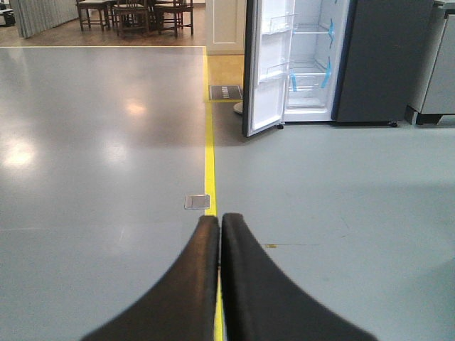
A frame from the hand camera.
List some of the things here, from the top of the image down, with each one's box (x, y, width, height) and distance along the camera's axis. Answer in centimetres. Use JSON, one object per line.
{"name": "black refrigerator", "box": [242, 0, 191, 137], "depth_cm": 232.3}
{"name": "stainless steel appliance", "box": [407, 0, 48, 124], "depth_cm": 241.0}

